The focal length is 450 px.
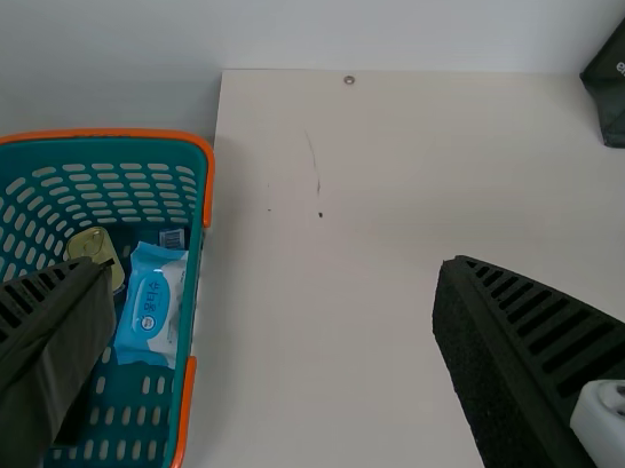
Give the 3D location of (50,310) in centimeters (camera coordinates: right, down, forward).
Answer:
(-5.3, 1.6, 8.9)

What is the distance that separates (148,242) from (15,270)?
16.6cm

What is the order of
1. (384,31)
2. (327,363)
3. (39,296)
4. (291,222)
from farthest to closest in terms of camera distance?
(384,31) > (291,222) > (327,363) > (39,296)

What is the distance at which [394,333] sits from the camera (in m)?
0.443

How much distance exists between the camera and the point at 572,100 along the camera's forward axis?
591 millimetres

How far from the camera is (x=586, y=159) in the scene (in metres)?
0.548

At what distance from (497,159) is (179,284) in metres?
0.413

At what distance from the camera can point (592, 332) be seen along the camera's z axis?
81 millimetres

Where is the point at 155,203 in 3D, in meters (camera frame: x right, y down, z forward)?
(-0.208, -0.041, 0.586)

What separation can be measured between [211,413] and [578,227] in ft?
1.442

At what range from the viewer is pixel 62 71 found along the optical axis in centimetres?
58.3

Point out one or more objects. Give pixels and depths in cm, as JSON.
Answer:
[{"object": "blue-and-white wet wipes pack", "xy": [152, 307], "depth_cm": 52.7}]

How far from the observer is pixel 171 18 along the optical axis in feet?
1.715

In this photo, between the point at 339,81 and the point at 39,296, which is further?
the point at 339,81

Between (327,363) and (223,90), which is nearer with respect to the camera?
(327,363)

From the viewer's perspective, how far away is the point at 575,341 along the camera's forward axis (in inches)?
3.14

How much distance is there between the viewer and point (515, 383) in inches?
2.97

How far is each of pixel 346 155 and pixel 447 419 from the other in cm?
30.5
